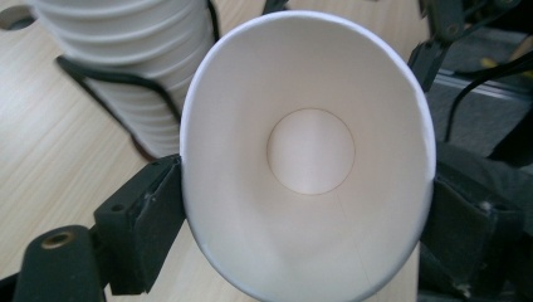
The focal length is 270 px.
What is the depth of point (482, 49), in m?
1.318
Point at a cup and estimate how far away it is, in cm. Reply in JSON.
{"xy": [308, 151], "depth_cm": 12.9}
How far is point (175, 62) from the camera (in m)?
0.158
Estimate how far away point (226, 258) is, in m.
0.085
